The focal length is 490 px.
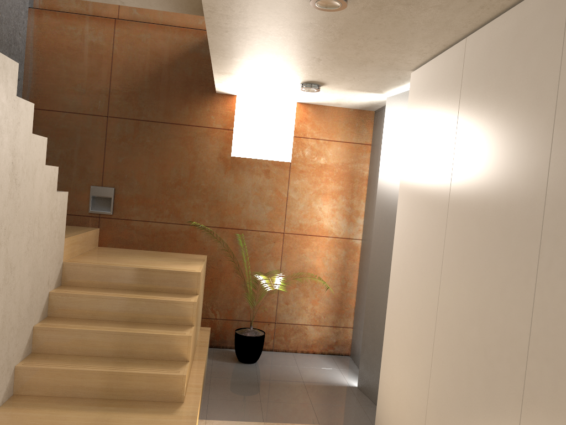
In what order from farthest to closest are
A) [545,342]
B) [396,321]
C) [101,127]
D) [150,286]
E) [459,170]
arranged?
[101,127] > [150,286] > [396,321] > [459,170] > [545,342]

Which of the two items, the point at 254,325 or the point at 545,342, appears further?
the point at 254,325

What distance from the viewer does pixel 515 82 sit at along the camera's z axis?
207 centimetres

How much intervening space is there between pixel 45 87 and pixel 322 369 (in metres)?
3.73

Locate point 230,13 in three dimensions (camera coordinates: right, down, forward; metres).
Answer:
(-0.28, -1.05, 2.59)

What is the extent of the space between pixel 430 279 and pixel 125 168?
10.5 ft

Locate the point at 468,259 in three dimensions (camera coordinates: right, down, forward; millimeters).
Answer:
(885, 226, 2340)

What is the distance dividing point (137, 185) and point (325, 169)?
1.86 meters

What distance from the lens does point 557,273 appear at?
67.1 inches

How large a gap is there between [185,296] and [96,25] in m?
2.78

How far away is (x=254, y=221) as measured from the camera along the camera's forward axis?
4905 mm

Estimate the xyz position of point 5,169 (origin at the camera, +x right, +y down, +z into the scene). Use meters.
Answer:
(-1.52, -0.24, 2.68)

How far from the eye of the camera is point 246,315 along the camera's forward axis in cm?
494

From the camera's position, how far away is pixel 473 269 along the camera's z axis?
2280 millimetres

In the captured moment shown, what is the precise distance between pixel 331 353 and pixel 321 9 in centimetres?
366

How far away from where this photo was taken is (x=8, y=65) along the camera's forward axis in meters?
2.60

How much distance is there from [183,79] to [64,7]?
132 cm

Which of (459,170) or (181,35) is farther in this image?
(181,35)

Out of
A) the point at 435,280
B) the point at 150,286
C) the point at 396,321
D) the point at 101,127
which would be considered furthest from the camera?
the point at 101,127

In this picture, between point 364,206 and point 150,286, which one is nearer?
point 150,286

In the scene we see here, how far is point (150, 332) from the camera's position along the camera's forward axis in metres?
3.38

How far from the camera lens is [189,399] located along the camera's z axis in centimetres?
322

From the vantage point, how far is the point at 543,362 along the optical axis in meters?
1.74
